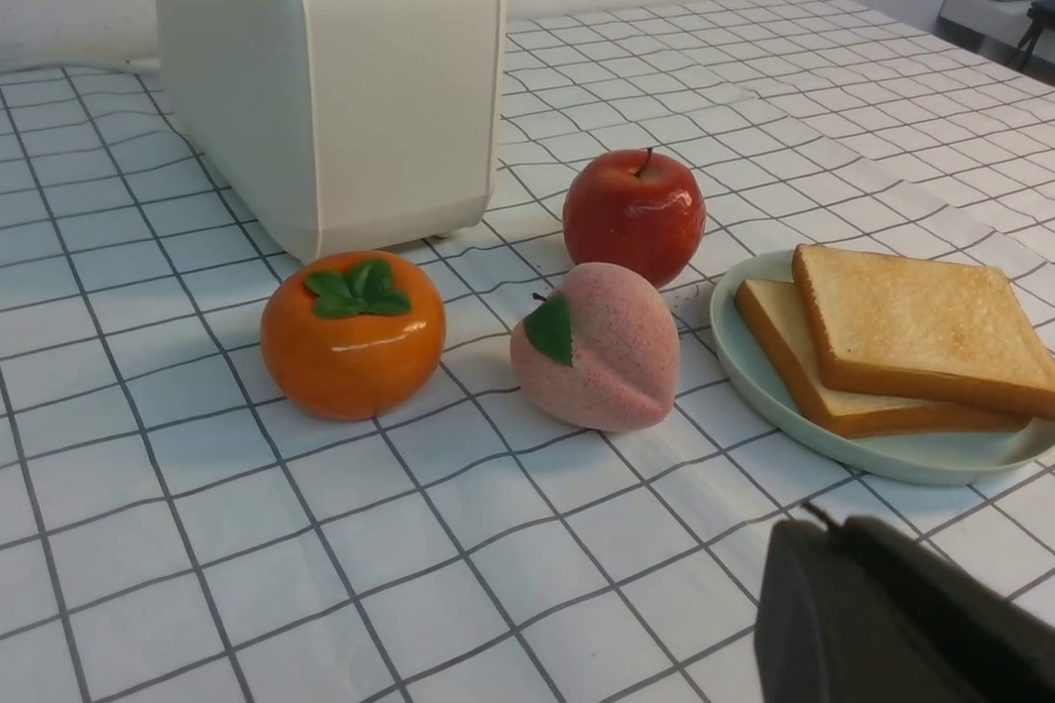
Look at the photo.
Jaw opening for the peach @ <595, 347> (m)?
Approximately 0.076 m
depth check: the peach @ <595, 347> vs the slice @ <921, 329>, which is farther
The slice
